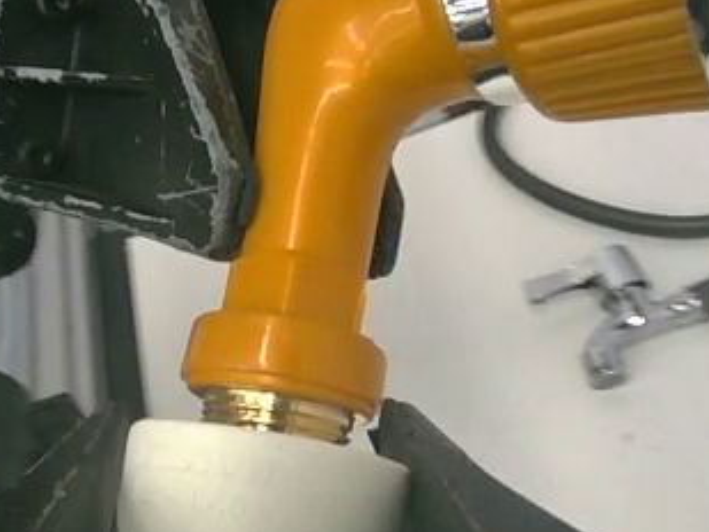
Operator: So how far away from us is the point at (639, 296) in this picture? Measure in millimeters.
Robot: 529 millimeters
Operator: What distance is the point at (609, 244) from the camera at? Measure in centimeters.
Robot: 58 centimeters
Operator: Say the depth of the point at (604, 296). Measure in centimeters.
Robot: 54 centimeters
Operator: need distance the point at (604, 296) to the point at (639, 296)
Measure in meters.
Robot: 0.02 meters
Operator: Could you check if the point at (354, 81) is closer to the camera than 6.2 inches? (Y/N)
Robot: Y
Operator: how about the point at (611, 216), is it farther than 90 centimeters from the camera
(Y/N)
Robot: N
